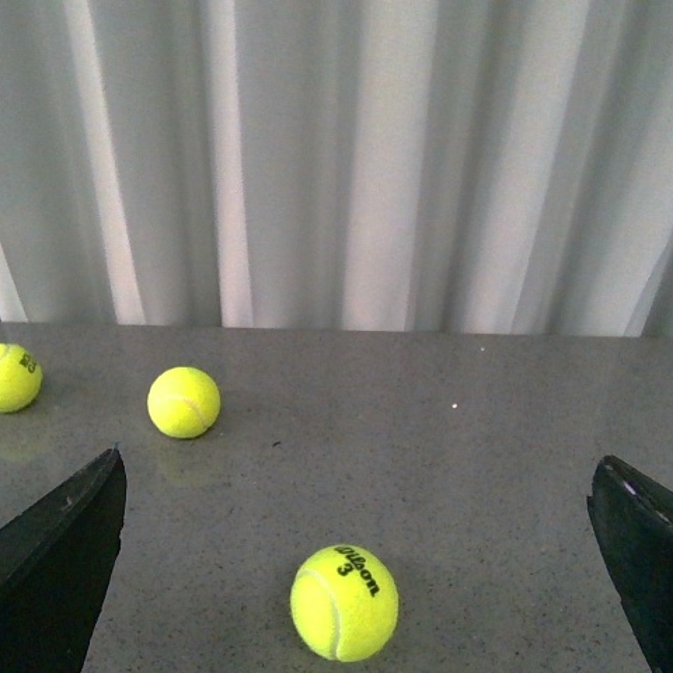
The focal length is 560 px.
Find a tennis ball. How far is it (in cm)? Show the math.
Pixel: (344, 602)
Edges: (290, 603), (398, 603)
Apparent span = 398 - 290 = 108 px
Actual span ≈ 6.6 cm
Distance from the camera = focal length · actual span / apparent span = 560 · 6.6 / 108 = 34.2 cm
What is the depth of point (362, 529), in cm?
44.2
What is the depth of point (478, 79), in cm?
60.3
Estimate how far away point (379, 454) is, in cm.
51.8
